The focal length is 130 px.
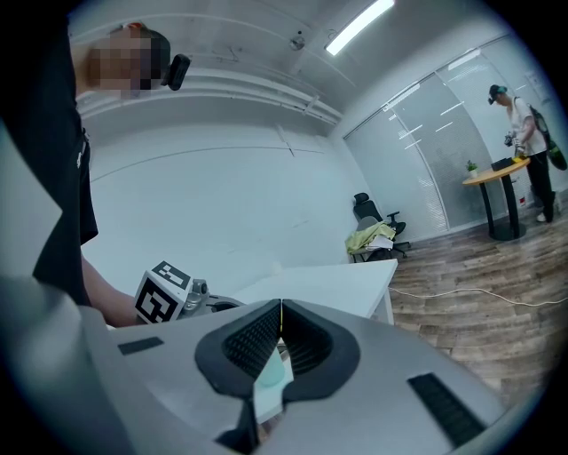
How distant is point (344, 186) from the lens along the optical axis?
209.3 cm

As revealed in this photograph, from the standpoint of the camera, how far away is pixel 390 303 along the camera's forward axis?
40.3 centimetres

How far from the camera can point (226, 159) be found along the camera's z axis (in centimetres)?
119.6

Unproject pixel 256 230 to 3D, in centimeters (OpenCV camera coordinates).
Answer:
(-24.9, 1.6, 116.9)

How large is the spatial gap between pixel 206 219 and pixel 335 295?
3.389 ft

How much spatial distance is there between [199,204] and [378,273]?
1.23 meters

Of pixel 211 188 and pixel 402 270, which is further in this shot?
pixel 402 270

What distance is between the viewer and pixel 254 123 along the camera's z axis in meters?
1.50

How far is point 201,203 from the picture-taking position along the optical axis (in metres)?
0.99

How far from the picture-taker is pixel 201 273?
874mm

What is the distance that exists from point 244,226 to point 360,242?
145.0cm

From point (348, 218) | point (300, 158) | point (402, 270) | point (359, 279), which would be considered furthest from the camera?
point (348, 218)

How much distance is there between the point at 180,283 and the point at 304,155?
6.669ft

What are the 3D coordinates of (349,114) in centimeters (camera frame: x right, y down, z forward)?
(116.8, -206.0, 183.5)

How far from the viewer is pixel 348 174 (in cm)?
225.8

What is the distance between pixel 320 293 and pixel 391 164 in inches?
91.72

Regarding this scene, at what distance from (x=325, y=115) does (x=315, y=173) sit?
46.22 inches

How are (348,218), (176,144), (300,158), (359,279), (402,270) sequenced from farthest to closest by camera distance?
(348,218), (300,158), (402,270), (176,144), (359,279)

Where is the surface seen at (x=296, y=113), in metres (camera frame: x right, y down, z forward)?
(0.242, -2.213, 2.099)

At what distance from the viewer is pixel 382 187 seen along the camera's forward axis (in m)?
1.90

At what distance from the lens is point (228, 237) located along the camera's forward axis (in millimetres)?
1040

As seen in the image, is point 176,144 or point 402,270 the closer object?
point 176,144

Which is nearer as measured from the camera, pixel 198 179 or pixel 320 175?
pixel 198 179
